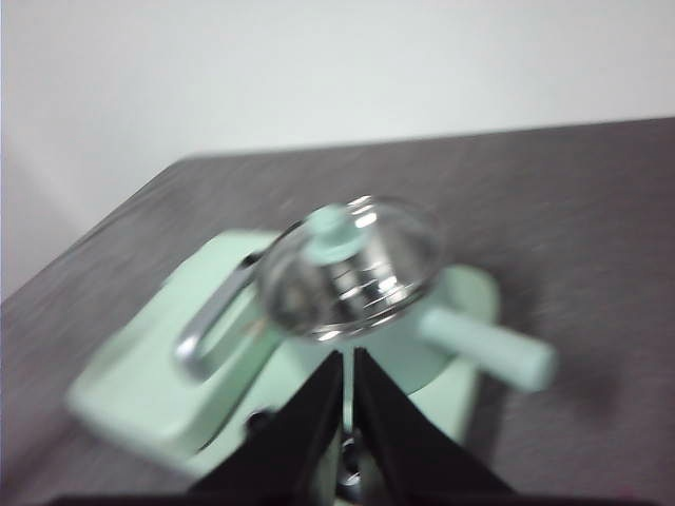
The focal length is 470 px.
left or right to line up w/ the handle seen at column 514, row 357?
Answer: Right
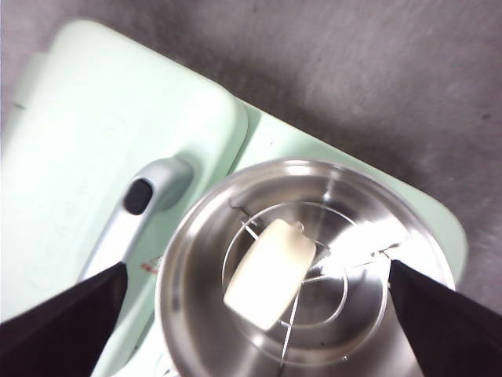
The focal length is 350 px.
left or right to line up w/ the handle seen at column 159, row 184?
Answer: Left
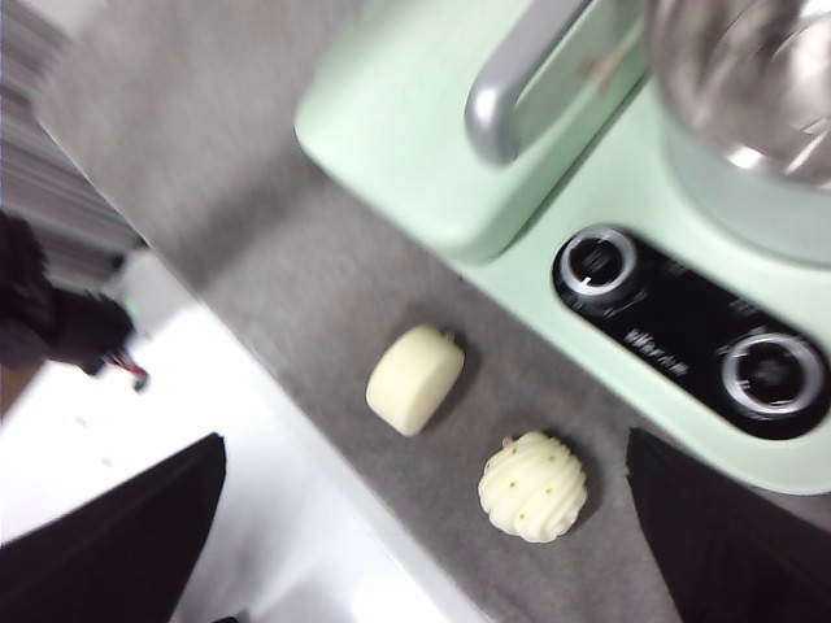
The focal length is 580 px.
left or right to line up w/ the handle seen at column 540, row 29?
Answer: Right
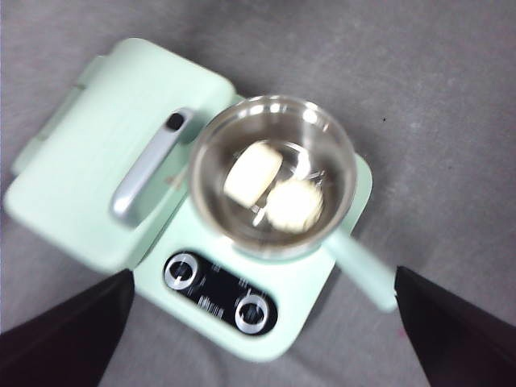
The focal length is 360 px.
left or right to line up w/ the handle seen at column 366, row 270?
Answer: Right
